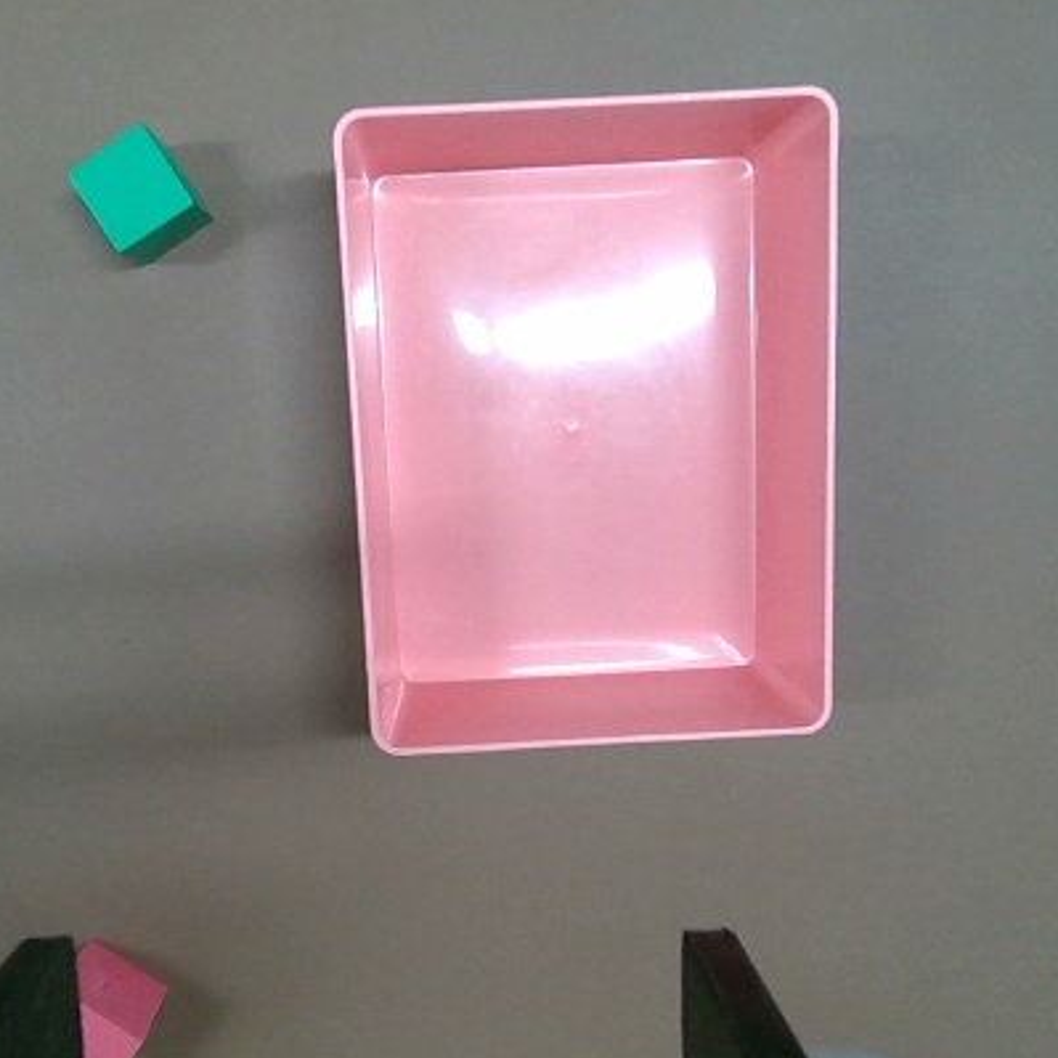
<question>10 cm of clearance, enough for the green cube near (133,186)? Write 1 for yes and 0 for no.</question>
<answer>1</answer>
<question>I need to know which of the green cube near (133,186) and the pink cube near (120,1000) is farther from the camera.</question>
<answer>The pink cube</answer>
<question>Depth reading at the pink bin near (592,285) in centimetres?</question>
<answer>Around 59.3 cm</answer>
